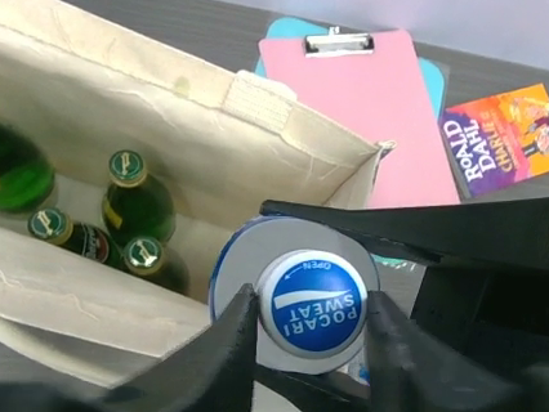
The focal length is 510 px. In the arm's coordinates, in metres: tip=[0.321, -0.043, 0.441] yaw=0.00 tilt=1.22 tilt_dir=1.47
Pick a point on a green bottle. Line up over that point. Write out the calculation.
Green bottle: pixel (7, 168)
Going straight down, the gripper lands at: (318, 296)
Gap right in the picture ≈ -0.197 m
Gap up in the picture ≈ 0.164 m
Picture right, in the arm's axes = (cos(yaw), sin(yaw)) = (cos(0.00), sin(0.00)) = (1.000, 0.000)
Picture up, in the arm's axes = (-sin(yaw), cos(yaw)) = (0.000, 1.000)
Move = gap right × picture right + gap up × picture up = -0.197 × (1.000, 0.000) + 0.164 × (0.000, 1.000) = (-0.197, 0.164) m
Target = tip + move = (0.321, -0.043) + (-0.197, 0.164) = (0.124, 0.121) m
Distance to move = √((-0.197)² + 0.164²) = 0.256 m
Lined up before the move (within 0.02 m)? 0.256 ≥ 0.02, so no
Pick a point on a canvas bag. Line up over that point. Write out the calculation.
Canvas bag: pixel (86, 86)
Going straight down, the gripper lands at: (318, 296)
Gap right in the picture ≈ -0.114 m
Gap up in the picture ≈ 0.169 m
Picture right, in the arm's axes = (cos(yaw), sin(yaw)) = (cos(0.00), sin(0.00)) = (1.000, 0.000)
Picture up, in the arm's axes = (-sin(yaw), cos(yaw)) = (0.000, 1.000)
Move = gap right × picture right + gap up × picture up = -0.114 × (1.000, 0.000) + 0.169 × (0.000, 1.000) = (-0.114, 0.169) m
Target = tip + move = (0.321, -0.043) + (-0.114, 0.169) = (0.207, 0.126) m
Distance to move = √((-0.114)² + 0.169²) = 0.204 m
Lined up before the move (within 0.02 m)? 0.204 ≥ 0.02, so no
